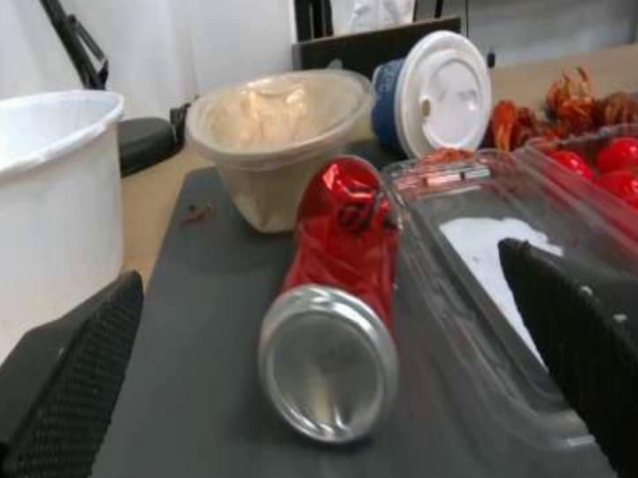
**Say the depth of the crushed can. Roughly is fine. Answer in a sentence. (Use skip if it's out of view.)**
The camera depth at the crushed can is 0.16 metres.

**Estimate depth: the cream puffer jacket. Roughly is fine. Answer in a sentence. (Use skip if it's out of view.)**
skip

**Give the depth of point (x=595, y=400) relative to the camera. Roughly is fine. Answer in a sentence.**
The distance between the lens and point (x=595, y=400) is 0.09 metres.

